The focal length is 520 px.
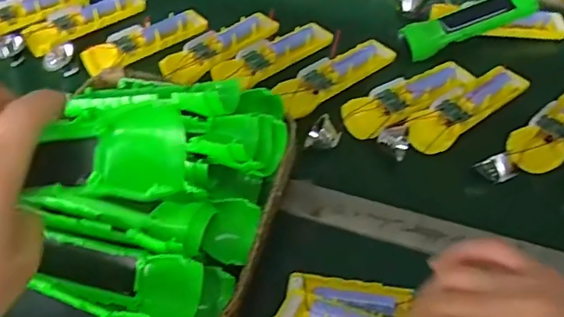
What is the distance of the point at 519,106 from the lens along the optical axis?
59.6 cm

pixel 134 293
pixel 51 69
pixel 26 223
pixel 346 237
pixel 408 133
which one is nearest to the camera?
pixel 26 223

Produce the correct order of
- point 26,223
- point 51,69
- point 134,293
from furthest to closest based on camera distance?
point 51,69 → point 134,293 → point 26,223

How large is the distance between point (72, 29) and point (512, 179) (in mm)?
569

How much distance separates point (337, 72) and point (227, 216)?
0.834 ft

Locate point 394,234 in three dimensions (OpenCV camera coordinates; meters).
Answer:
(0.104, 0.072, 0.489)

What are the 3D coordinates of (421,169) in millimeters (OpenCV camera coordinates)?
(143, 11, 540)

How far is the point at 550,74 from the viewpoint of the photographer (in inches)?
25.07

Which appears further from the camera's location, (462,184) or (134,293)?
(462,184)

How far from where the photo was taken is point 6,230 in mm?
234

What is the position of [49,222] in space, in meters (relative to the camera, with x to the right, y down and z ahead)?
(-0.171, 0.047, 0.376)

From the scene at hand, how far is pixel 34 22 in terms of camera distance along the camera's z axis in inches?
27.60

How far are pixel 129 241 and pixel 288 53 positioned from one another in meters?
0.35

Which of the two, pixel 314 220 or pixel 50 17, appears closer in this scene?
pixel 314 220

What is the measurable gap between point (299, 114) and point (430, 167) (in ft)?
0.50

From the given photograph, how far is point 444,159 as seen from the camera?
21.31 inches

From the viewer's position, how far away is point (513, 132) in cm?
55.2

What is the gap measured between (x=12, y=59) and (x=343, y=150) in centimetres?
45.4

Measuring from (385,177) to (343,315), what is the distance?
195mm

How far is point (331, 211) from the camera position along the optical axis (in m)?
0.51

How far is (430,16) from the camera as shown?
2.303ft

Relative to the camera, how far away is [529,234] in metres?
0.52

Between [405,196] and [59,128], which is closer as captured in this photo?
[59,128]
